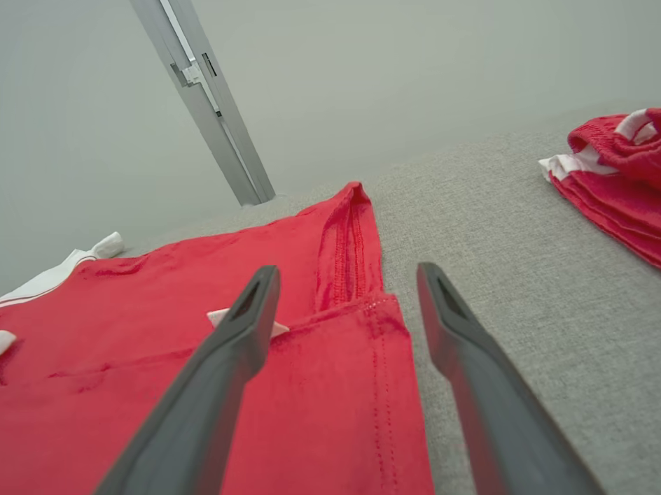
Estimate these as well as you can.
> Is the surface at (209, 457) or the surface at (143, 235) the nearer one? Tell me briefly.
the surface at (209, 457)
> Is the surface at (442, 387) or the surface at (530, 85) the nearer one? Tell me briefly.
the surface at (442, 387)
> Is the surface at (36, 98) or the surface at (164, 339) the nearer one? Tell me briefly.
the surface at (164, 339)
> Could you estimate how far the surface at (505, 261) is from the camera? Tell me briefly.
Approximately 19.7 centimetres.
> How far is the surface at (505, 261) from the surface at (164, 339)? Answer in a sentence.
I'd say 21.6 centimetres.
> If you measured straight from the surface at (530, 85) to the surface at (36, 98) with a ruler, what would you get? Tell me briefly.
Close to 83.2 centimetres.
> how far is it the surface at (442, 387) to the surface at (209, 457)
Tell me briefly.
Estimated: 11.8 centimetres.
